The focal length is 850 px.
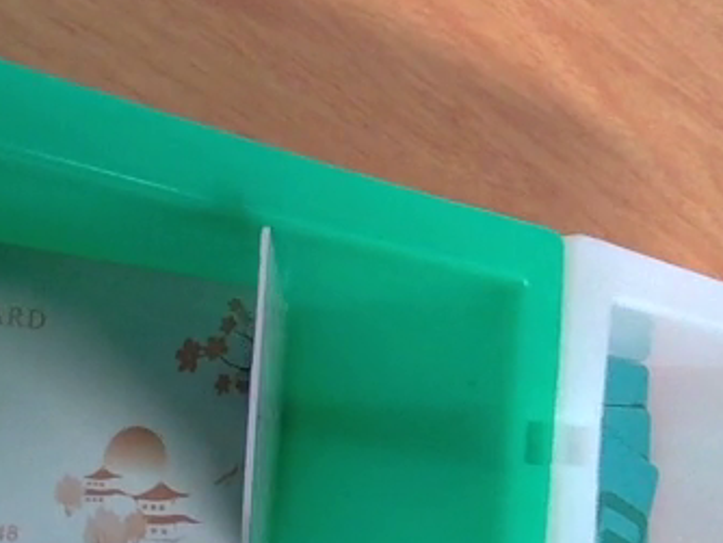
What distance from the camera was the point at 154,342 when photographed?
0.151 m

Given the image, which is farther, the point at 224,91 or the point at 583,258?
the point at 224,91

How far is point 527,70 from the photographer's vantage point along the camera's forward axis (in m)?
0.269

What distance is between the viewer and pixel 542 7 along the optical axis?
0.276 meters

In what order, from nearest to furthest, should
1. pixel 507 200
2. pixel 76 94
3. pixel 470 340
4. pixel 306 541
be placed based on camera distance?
pixel 76 94, pixel 470 340, pixel 306 541, pixel 507 200

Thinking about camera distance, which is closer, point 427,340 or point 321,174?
point 321,174

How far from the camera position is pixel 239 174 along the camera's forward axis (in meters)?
0.106

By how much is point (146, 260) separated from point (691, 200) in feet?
0.776

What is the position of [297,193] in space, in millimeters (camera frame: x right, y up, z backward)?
(-9, 10, -112)

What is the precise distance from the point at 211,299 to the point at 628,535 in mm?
142

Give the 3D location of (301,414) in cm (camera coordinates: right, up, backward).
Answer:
(-1.2, -2.9, -17.4)

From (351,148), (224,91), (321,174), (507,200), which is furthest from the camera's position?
(507,200)

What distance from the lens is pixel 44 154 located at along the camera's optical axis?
89mm

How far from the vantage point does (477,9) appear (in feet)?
0.842

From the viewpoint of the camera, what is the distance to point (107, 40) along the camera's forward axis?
180mm

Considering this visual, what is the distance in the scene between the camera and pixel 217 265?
14.4 centimetres

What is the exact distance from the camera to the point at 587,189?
0.284 m

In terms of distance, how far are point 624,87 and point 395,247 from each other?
20.3 centimetres

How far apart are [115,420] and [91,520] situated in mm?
18

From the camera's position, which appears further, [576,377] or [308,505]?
[308,505]

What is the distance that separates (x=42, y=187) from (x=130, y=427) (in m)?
0.062

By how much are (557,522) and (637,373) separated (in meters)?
0.114

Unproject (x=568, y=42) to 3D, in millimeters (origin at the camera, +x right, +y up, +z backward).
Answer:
(63, 72, -283)
